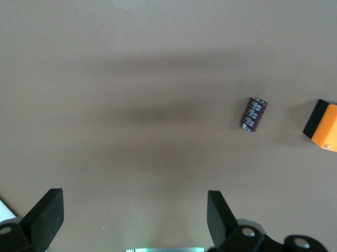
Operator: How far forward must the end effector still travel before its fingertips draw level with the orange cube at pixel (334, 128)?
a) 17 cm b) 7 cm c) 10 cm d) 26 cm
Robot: d
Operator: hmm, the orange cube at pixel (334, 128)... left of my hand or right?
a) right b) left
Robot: a
